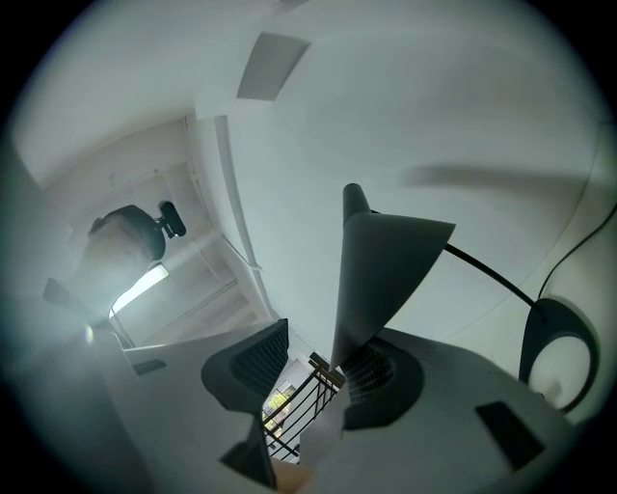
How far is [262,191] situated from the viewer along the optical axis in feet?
2.14

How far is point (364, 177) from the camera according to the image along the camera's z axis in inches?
12.75

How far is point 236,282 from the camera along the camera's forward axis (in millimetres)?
2730

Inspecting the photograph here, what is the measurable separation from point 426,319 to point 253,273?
53.08 inches

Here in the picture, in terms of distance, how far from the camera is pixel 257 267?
4.155 ft

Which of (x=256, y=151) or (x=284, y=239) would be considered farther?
(x=284, y=239)

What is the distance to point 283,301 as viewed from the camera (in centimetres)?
131.2

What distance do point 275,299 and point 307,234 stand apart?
1.18 m

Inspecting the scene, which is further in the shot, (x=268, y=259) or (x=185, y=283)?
(x=185, y=283)

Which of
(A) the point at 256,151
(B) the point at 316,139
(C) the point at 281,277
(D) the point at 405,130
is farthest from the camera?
(C) the point at 281,277

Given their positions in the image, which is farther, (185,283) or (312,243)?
(185,283)

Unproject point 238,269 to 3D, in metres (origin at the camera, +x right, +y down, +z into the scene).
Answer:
(-1.071, 0.310, 1.914)

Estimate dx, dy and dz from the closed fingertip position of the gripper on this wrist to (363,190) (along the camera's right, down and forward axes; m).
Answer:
(0.132, -0.197, 0.237)

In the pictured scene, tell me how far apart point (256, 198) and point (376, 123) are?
0.65m

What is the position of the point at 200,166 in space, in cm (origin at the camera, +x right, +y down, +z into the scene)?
(-101.8, -72.5, 100.1)

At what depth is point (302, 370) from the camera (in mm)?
5000

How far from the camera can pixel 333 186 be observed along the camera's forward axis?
15.63 inches

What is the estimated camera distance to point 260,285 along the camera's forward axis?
59.25 inches

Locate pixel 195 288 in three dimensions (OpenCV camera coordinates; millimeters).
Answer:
(-2012, 680, 2015)

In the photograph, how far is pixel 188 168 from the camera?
44.06 inches

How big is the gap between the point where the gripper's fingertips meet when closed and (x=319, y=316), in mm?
923

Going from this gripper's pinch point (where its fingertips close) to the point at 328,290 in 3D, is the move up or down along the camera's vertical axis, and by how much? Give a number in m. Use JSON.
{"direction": "down", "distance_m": 0.155}

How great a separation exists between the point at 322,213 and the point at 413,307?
425mm

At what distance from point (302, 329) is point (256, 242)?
1030 mm

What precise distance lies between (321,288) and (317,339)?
82.9 centimetres

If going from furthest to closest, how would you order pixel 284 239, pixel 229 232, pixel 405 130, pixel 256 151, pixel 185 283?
1. pixel 185 283
2. pixel 229 232
3. pixel 284 239
4. pixel 256 151
5. pixel 405 130

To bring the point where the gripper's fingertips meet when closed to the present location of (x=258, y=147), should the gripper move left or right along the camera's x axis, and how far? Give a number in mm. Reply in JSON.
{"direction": "left", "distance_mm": 224}
